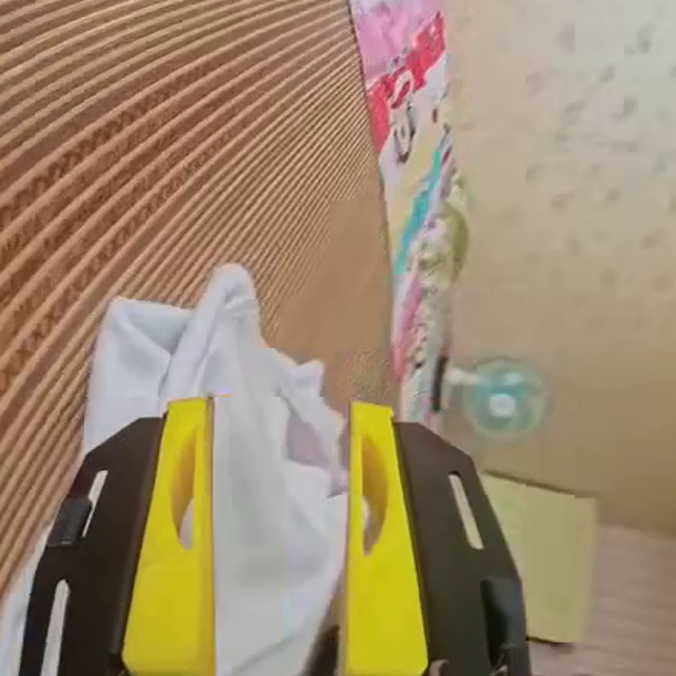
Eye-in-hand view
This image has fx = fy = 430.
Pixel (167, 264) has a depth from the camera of 0.3 m.
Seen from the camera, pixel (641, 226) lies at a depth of 1.5 m.
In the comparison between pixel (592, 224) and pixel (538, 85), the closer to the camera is pixel (538, 85).
